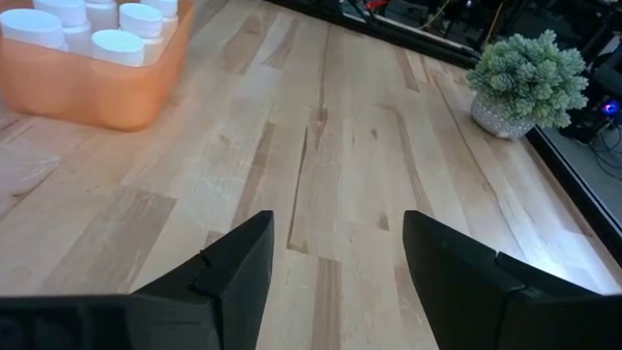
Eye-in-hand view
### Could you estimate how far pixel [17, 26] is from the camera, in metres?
About 0.236 m

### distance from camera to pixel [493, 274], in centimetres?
About 6.4 cm

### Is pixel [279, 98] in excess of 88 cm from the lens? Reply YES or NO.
NO

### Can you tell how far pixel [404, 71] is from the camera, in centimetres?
About 61.0 cm

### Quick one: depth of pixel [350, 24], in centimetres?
About 69.5 cm

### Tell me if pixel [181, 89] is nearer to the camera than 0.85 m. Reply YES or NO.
YES

